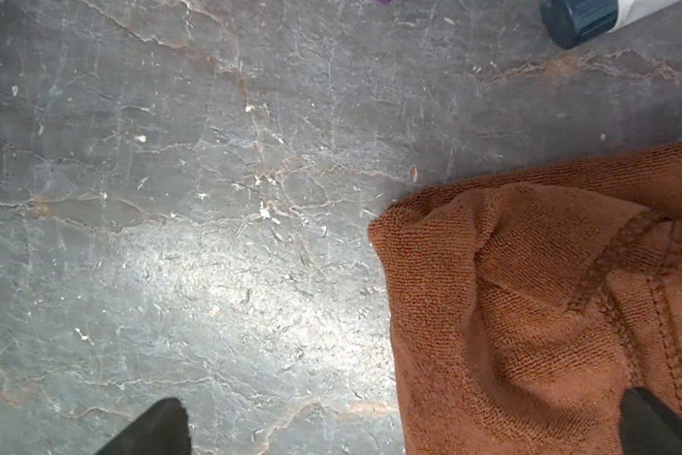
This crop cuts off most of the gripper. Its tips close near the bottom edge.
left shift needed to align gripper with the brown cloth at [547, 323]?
no

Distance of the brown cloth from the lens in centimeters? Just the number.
16.9

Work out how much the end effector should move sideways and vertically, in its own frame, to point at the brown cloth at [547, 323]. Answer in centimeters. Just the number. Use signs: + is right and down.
[5.6, 3.0]

